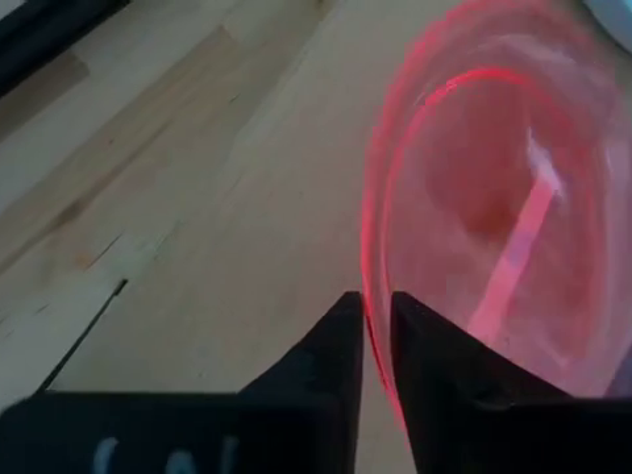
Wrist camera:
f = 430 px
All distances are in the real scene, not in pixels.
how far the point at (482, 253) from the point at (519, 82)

Somewhere around 6.7 centimetres.

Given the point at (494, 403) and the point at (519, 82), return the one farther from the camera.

The point at (519, 82) lies farther out.

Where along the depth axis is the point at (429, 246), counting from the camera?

14.9 centimetres or so.

